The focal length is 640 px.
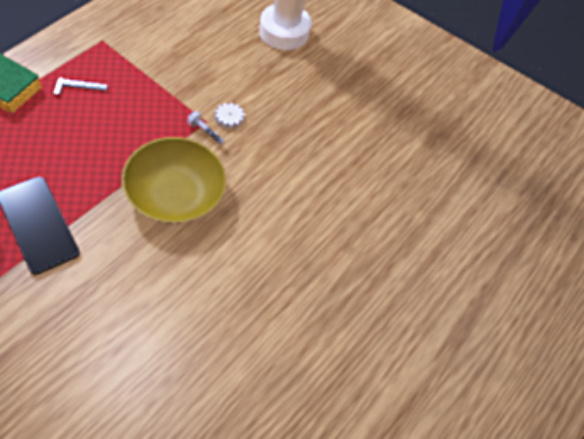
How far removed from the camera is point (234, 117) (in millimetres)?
966

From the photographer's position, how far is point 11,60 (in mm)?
938

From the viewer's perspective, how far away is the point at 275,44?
106.7cm

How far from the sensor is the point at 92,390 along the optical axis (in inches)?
28.74

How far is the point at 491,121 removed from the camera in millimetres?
1058

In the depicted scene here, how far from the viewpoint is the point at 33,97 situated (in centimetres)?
94.2

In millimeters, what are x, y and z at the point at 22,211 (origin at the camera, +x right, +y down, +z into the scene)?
(-365, -11, 827)

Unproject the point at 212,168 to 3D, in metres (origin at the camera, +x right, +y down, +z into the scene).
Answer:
(-0.114, -0.073, 0.898)

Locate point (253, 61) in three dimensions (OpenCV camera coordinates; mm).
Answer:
(-66, -263, 1053)

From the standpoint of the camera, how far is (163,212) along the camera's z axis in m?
0.866

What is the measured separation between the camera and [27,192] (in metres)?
0.843

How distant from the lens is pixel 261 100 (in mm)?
1009
